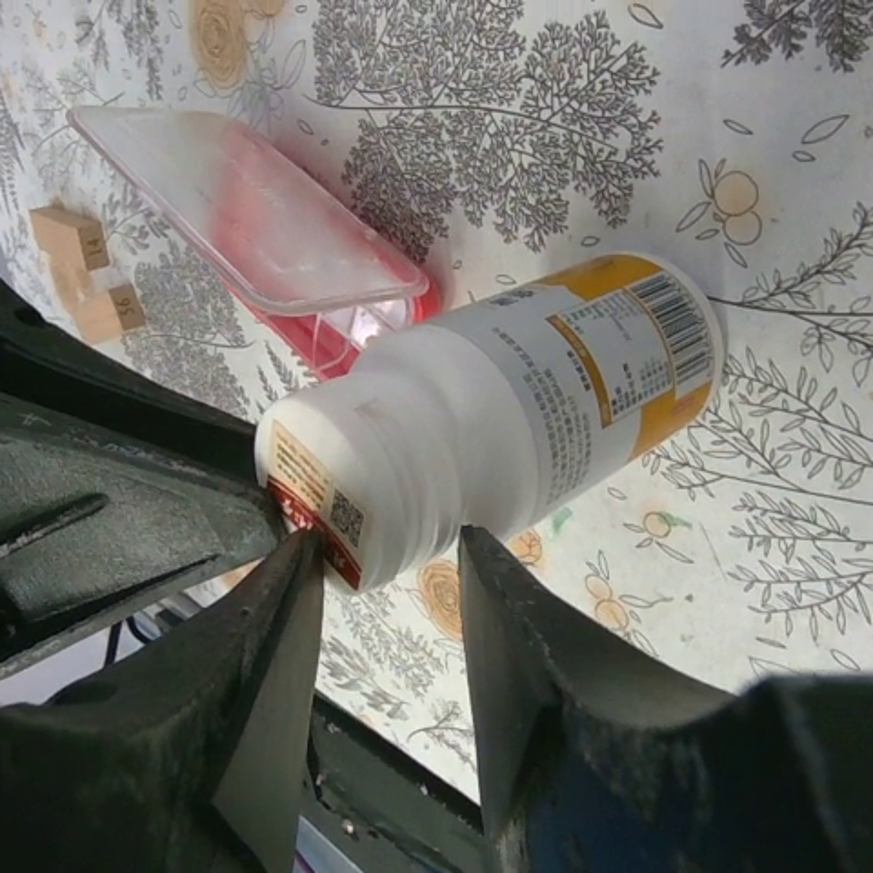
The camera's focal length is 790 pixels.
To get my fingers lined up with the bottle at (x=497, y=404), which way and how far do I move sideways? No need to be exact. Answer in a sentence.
The off-center distance of the bottle at (x=497, y=404) from the gripper centerline is 2 centimetres to the right.
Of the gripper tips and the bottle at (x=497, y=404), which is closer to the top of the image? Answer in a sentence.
The bottle at (x=497, y=404) is nearer the top of the image than the gripper tips.
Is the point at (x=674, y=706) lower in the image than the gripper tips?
Yes.
